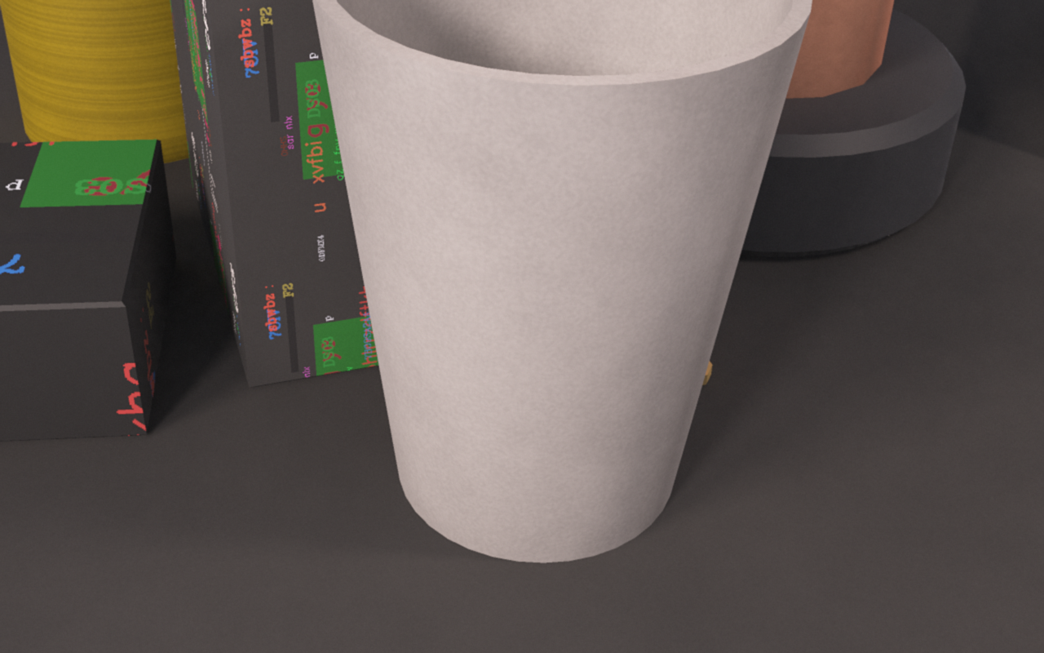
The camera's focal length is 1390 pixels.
- the cup at pixel (550,242) distance from viewpoint: 212 millimetres
- the point at (998,406) distance from viewpoint: 308 millimetres
- the point at (645,179) distance from viewpoint: 207 millimetres
- the point at (732,573) distance from viewpoint: 264 millimetres
- the point at (201,235) distance from viewpoint: 355 millimetres
- the point at (86,222) distance from viewpoint: 294 millimetres
- depth of the point at (497,28): 267 millimetres
- depth to the point at (290,254): 288 millimetres
